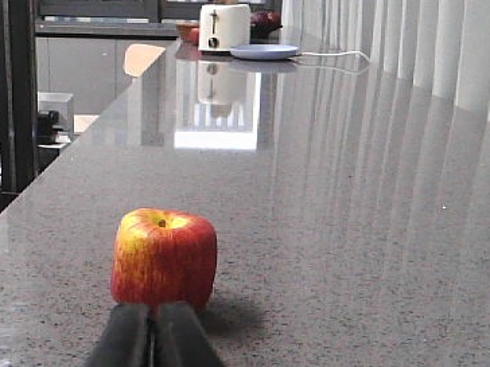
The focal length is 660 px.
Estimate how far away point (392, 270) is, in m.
0.51
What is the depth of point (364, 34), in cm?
221.0
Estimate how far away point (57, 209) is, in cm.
64.3
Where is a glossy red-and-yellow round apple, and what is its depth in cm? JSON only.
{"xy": [163, 260], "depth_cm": 38.9}
